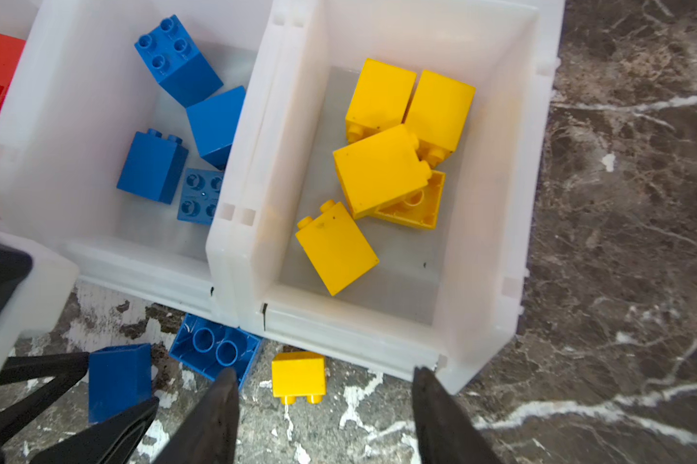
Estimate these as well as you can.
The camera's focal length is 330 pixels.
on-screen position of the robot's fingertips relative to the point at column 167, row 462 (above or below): above
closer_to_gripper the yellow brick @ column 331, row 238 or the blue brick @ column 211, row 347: yellow brick
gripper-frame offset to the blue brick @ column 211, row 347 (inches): left by 3; down by 3; forward by 3
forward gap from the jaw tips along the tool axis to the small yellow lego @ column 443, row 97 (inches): 5
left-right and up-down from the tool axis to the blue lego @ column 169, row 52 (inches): left by 4; up by 3
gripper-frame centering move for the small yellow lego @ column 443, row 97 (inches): right by 3; up by 2
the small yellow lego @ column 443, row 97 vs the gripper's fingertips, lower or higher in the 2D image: higher
